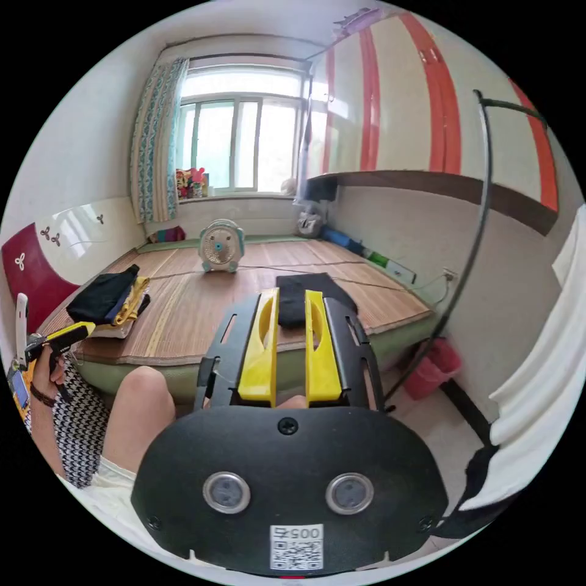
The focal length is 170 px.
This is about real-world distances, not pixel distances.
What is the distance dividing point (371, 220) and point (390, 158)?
889mm

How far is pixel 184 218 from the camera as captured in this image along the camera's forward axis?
167.8 centimetres

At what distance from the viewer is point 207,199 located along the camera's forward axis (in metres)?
1.67

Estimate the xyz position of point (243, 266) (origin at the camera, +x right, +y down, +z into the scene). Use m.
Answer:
(-0.362, -0.211, 1.165)

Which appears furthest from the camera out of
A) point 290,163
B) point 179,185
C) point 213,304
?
point 290,163

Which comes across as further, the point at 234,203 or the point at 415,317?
the point at 234,203

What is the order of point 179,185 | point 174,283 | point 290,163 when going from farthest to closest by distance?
point 290,163 → point 179,185 → point 174,283

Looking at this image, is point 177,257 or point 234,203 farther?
point 234,203

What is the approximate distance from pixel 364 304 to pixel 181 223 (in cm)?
213.1

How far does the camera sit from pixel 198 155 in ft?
4.97

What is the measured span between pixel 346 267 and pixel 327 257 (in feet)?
0.81

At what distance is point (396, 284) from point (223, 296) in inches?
42.66

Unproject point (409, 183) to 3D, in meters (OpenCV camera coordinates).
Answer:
(0.736, -0.722, 0.809)

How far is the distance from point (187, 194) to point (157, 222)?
19.97 inches

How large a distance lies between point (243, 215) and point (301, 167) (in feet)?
2.88

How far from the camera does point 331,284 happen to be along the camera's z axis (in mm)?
870

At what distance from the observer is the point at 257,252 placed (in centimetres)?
145.6

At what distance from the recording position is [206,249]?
100.4 centimetres

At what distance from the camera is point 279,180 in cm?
203.2

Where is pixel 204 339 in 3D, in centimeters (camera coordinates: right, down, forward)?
(-34.0, 16.1, 58.4)

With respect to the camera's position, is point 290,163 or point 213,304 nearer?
point 213,304

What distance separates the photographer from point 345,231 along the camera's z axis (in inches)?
74.06

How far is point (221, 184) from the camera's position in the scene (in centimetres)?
182.1
